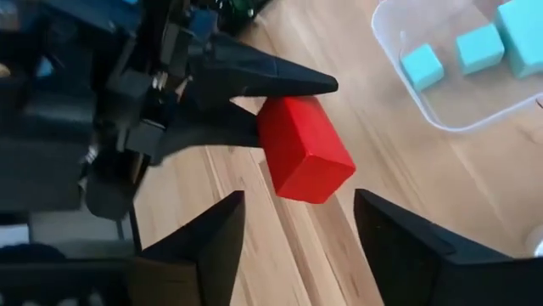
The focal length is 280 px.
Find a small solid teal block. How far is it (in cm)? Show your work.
Position in the image: (421, 65)
Edge pixels: (412, 52), (432, 84)
Size in pixels = √((432 - 412)² + (84 - 52)²) = 38 px
Real size ≈ 3.7 cm
Depth = focal length × real size / size in pixels = 280 × 3.7 / 38 = 27.3 cm
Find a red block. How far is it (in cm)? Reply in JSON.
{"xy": [310, 161], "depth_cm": 11.0}
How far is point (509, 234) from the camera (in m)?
0.242
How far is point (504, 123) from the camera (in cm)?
25.2
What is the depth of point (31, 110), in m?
0.102
